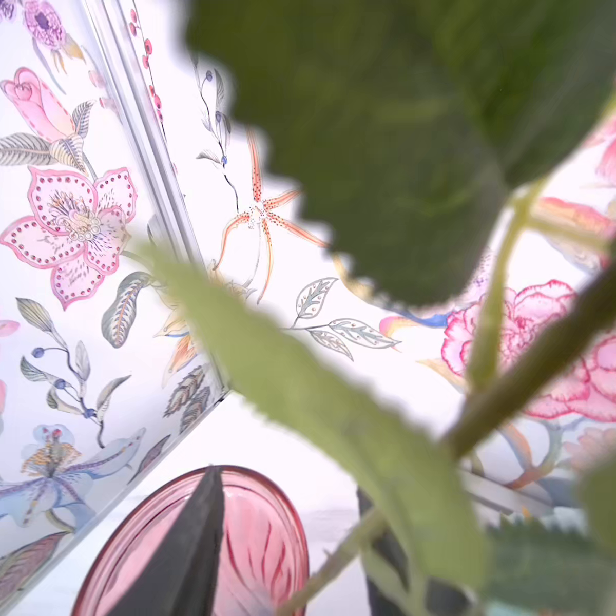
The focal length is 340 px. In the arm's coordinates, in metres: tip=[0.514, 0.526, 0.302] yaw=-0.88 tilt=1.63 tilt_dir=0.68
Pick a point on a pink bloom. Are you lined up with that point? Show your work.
Pink bloom: pixel (72, 238)
Spot straight below the gripper: (290, 491)
Offset right in the image ~ -0.268 m
Offset up in the image ~ 0.342 m
Image right, in the arm's axes = (cos(yaw), sin(yaw)) = (cos(-0.88), sin(-0.88)) = (0.637, -0.771)
Image up, in the arm's axes = (-sin(yaw), cos(yaw)) = (0.771, 0.637)
Move = offset right * image right + offset up * image up = -0.268 * (0.637, -0.771) + 0.342 * (0.771, 0.637) = (0.093, 0.424) m
Target = tip + move = (0.514, 0.526) + (0.093, 0.424) = (0.607, 0.950) m
Length of the move = sqrt(0.093**2 + 0.424**2) = 0.434 m
Lined up (within 0.02 m)? 0.434 >= 0.02, so no
